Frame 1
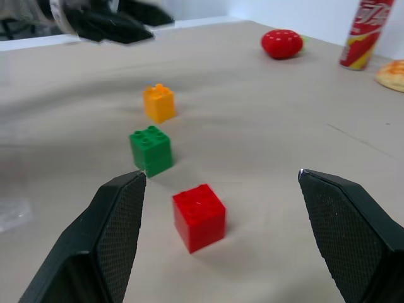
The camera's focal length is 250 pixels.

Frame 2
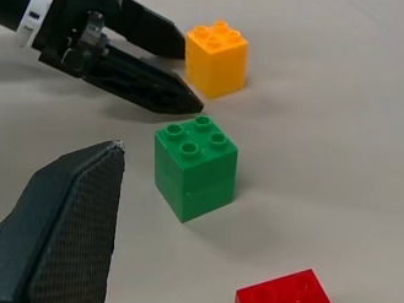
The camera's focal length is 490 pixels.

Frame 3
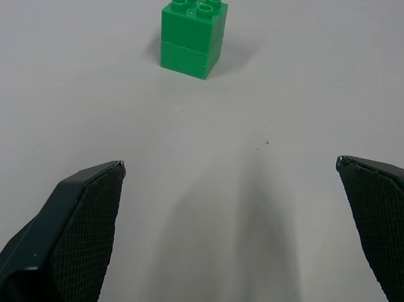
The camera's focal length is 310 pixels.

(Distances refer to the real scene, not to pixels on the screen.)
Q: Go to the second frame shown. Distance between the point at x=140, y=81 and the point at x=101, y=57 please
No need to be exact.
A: About 0.03 metres.
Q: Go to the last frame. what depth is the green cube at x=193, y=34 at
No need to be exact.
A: That's 0.19 metres.
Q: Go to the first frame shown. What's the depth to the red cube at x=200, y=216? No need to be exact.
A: Depth: 0.17 metres.
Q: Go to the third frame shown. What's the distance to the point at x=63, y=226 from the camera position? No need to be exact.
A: Approximately 0.06 metres.
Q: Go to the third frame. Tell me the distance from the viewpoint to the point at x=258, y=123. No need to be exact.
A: Depth: 0.19 metres.
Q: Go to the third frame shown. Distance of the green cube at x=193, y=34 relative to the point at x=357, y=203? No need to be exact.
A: Around 0.14 metres, point to point.
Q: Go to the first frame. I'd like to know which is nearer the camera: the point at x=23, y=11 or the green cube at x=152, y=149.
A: The green cube at x=152, y=149 sits closer.
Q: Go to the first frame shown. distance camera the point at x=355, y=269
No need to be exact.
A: It's roughly 0.07 metres from the lens.
